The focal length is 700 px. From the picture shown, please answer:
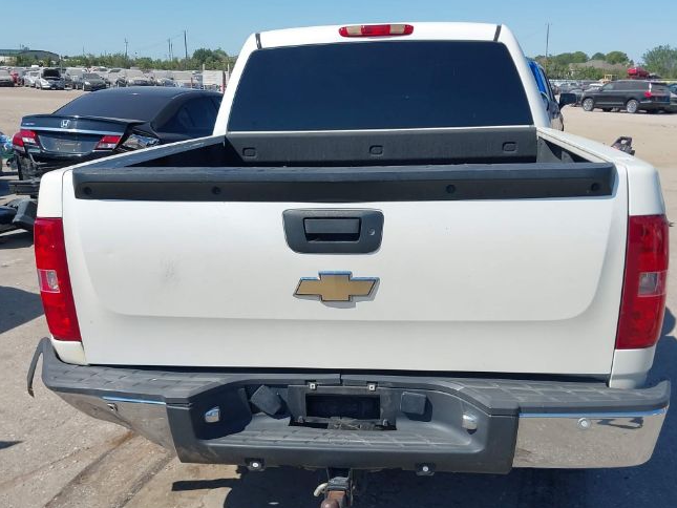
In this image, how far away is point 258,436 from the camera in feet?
8.72

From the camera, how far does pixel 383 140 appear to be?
14.1ft

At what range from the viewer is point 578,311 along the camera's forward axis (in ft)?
8.15

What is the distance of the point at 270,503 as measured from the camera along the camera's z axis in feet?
11.3

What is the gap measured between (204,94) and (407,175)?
8.46m

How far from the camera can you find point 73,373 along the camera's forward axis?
2807 mm

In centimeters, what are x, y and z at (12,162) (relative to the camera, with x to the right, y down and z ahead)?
(-535, -150, 1153)

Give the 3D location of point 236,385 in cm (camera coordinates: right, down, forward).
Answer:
(-39, 51, 268)

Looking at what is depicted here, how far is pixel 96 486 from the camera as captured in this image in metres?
3.59

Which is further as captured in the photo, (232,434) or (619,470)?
(619,470)

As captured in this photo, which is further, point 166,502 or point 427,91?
point 427,91

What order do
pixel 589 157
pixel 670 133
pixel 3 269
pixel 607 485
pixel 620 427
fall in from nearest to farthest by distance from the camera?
pixel 620 427 → pixel 589 157 → pixel 607 485 → pixel 3 269 → pixel 670 133

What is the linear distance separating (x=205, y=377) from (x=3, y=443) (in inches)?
78.7

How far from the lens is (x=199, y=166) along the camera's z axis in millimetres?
4148

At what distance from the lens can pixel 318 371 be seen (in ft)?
8.92

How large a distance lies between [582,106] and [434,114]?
3982 centimetres

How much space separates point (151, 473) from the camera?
3.71 metres

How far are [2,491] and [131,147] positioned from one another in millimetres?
6211

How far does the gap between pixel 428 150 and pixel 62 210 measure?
7.64 feet

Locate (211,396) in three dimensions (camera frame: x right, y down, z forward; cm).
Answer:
(-48, 54, 264)

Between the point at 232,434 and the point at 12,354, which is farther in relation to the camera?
the point at 12,354

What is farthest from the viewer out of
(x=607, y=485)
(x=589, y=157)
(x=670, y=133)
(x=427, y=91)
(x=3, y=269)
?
(x=670, y=133)

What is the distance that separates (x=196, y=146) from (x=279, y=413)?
1839mm
